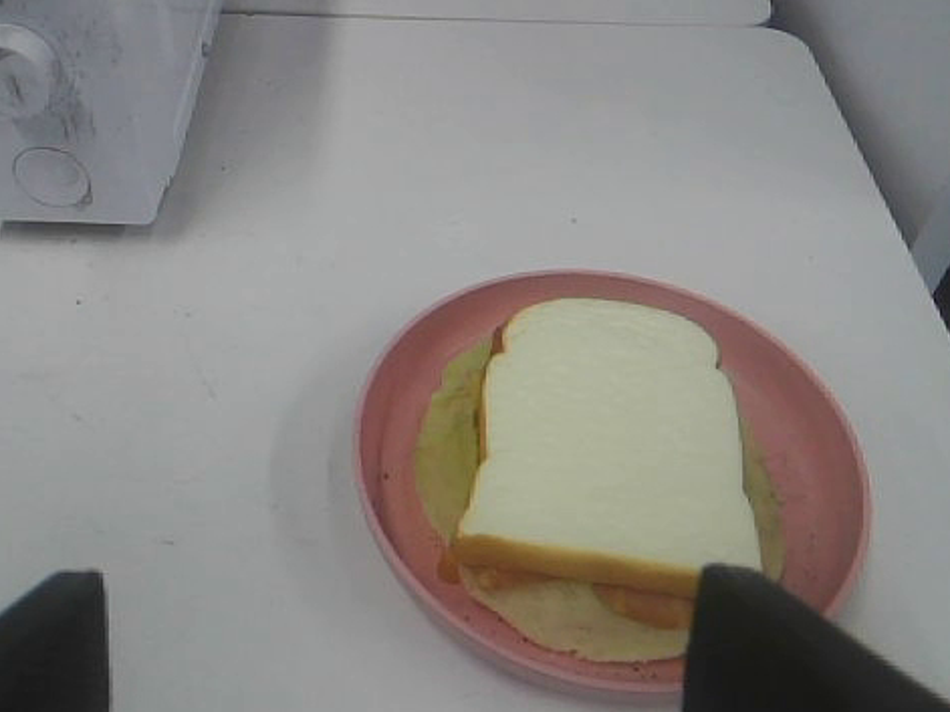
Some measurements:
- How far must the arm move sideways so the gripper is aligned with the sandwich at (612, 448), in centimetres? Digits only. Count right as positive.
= +8.5
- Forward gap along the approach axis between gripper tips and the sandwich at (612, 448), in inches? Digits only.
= 9.5
